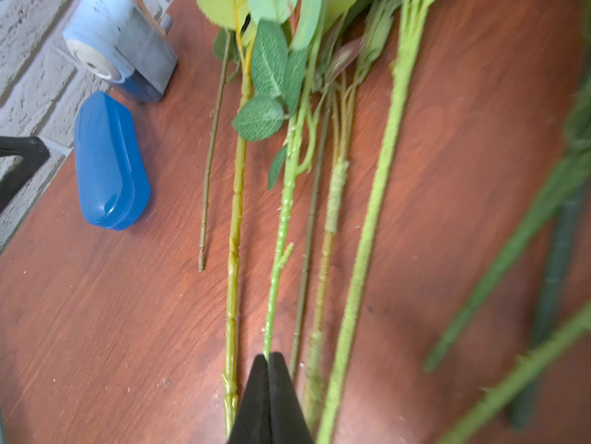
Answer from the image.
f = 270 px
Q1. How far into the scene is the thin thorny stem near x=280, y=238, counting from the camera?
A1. Around 0.167 metres

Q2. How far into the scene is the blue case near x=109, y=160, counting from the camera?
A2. Around 0.228 metres

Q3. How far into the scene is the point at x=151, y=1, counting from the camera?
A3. Around 0.384 metres

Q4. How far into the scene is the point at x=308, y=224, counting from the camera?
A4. Around 0.181 metres

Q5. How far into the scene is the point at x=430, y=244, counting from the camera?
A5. Around 0.156 metres

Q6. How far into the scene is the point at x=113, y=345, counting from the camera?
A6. Around 0.213 metres

